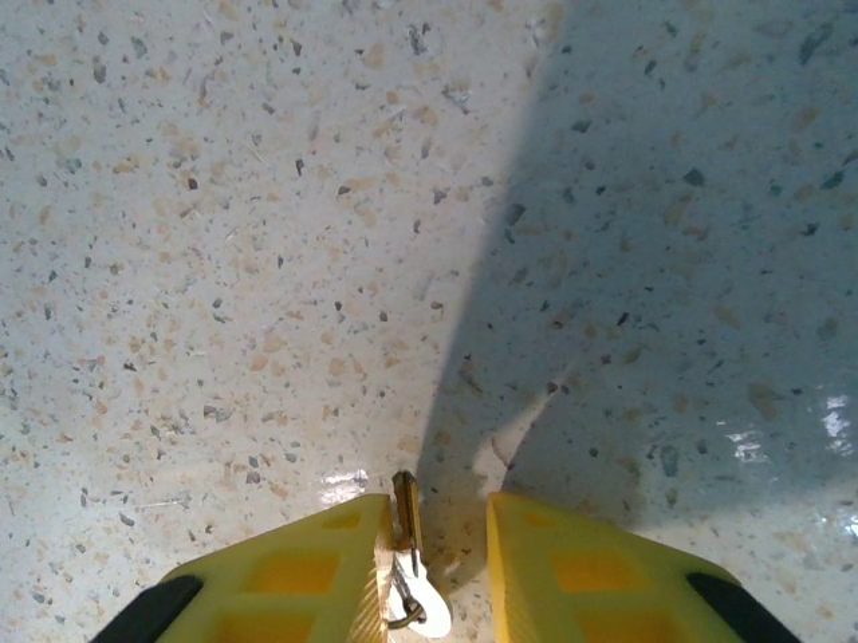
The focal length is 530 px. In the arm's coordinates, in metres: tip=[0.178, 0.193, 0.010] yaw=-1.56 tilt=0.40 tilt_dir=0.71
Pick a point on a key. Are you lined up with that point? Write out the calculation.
Key: pixel (405, 529)
Spot straight below the gripper: (442, 514)
Error right in the picture ≈ -0.007 m
Error up in the picture ≈ -0.003 m
Picture right, in the arm's axes = (cos(yaw), sin(yaw)) = (cos(-1.56), sin(-1.56)) = (0.011, -1.000)
Picture up, in the arm's axes = (-sin(yaw), cos(yaw)) = (1.000, 0.011)
Move = error right * picture right + error up * picture up = -0.007 * (0.011, -1.000) + (-0.003) * (1.000, 0.011) = (-0.003, 0.007) m
New position = tip + move = (0.178, 0.193) + (-0.003, 0.007) = (0.175, 0.200) m
Length of the move = sqrt((-0.003)^2 + 0.007^2) = 0.008 m
Lined up (within 0.02 m)? 0.008 < 0.02, so yes
